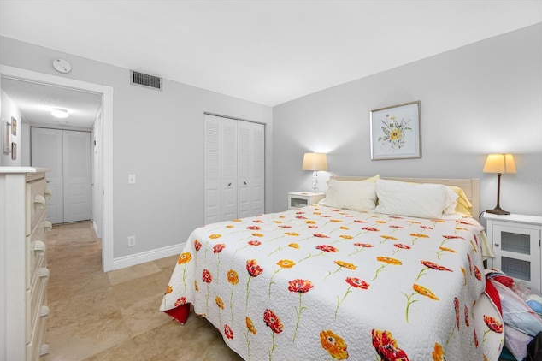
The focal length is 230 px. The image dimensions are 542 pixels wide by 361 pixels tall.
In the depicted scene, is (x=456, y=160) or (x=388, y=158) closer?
(x=456, y=160)

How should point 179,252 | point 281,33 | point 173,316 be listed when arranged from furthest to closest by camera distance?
point 179,252 → point 281,33 → point 173,316

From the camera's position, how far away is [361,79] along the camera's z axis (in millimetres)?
3136

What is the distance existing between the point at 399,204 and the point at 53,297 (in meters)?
3.34

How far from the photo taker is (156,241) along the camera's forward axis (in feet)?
9.99

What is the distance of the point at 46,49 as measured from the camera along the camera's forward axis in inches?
90.0

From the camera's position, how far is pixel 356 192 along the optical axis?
103 inches

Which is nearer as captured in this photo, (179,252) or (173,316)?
(173,316)

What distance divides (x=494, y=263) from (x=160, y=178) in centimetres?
362

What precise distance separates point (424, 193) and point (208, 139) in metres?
2.88

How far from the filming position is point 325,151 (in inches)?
142

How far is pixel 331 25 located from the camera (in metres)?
2.03

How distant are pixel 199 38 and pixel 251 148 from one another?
7.04 ft

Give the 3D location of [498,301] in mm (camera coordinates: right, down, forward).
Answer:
(1412, 749, 1430)

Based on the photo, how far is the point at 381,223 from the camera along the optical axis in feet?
6.37

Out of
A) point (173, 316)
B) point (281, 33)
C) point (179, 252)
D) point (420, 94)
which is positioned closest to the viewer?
point (173, 316)

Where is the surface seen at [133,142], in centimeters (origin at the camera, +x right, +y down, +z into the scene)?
(-166, -46, 281)

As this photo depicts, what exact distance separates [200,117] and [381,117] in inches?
98.4

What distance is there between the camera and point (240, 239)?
1486 millimetres

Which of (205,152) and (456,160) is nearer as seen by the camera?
(456,160)

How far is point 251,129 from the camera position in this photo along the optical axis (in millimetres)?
4168

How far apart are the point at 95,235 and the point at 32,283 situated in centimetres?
395

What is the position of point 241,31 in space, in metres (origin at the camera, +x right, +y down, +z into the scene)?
(-0.27, -1.35, 2.10)
